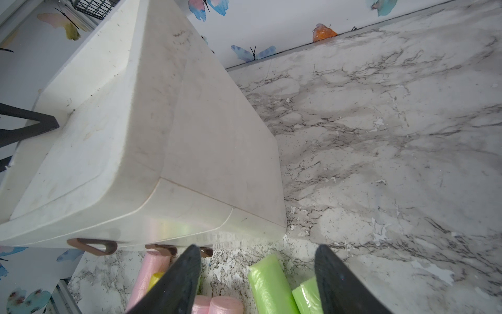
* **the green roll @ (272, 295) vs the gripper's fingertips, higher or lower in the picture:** lower
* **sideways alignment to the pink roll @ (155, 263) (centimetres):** 19 to the left
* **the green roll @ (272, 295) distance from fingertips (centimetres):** 17
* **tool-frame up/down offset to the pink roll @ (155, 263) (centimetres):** 24 down
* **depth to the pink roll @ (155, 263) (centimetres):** 34
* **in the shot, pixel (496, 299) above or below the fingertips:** below
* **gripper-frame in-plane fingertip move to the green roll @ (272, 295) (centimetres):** 2 to the right, then 15 down
